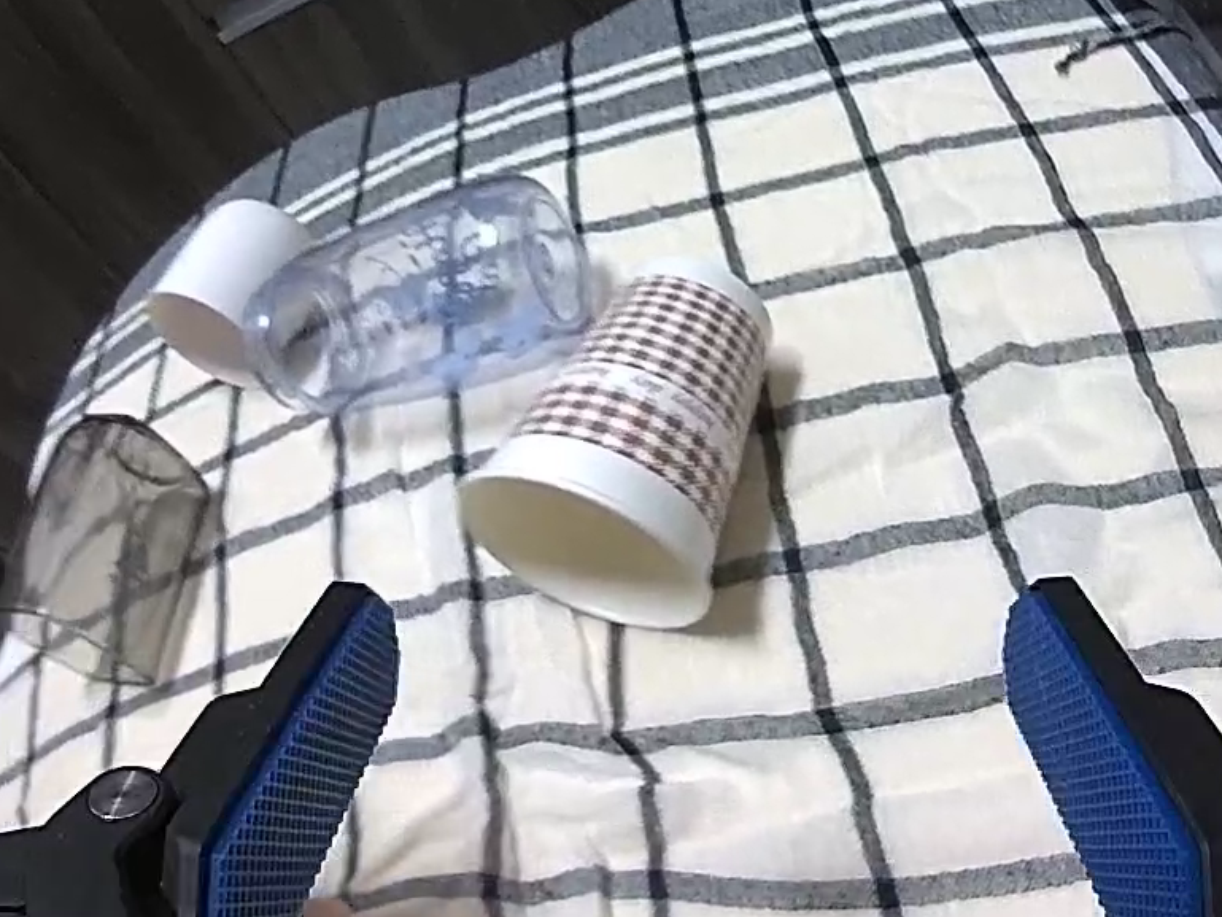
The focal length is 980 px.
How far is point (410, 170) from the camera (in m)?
0.475
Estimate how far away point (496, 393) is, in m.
0.358
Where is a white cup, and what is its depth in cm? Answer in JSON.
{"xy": [224, 270], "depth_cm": 37.4}
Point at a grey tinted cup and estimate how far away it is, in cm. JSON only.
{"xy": [112, 547], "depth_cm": 31.0}
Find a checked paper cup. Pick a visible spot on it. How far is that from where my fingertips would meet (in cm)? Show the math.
Where the fingertips would meet: at (708, 605), depth ~ 12.9 cm
Checked paper cup: at (620, 439), depth ~ 24.1 cm
Forward = object depth - fingertip depth = 24.1 - 12.9 = 11.2 cm
Right of the fingertips ~ -2.1 cm
Down from the fingertips ~ -1.1 cm
Distance = sqrt(forward**2 + right**2 + down**2) = sqrt(11.2**2 + (-2.1)**2 + (-1.1)**2) = 11.4 cm
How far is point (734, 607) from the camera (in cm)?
27.0
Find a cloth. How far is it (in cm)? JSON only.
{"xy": [844, 804], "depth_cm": 22.2}
